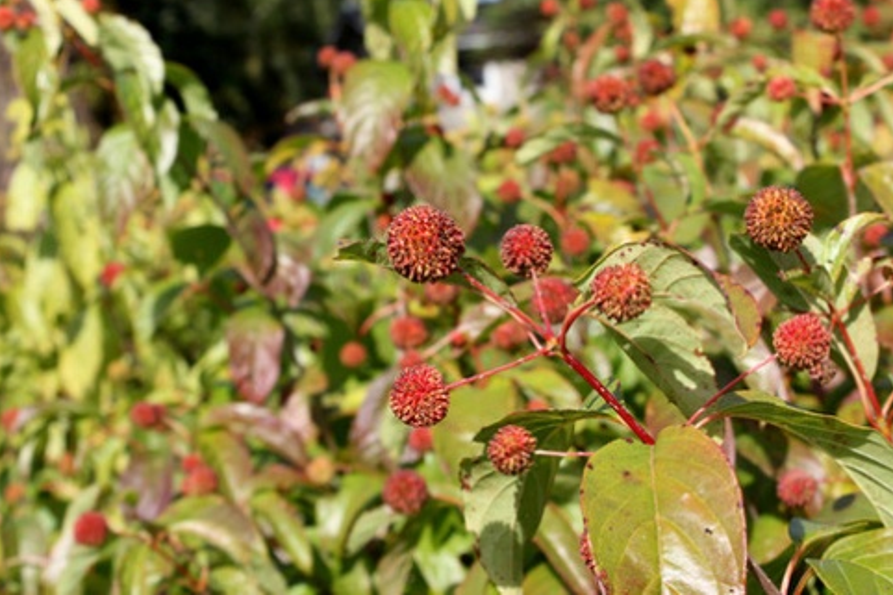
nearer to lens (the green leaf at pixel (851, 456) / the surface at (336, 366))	the green leaf at pixel (851, 456)
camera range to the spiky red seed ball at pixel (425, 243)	382mm
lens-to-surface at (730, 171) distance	701mm
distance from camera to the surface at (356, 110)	642mm
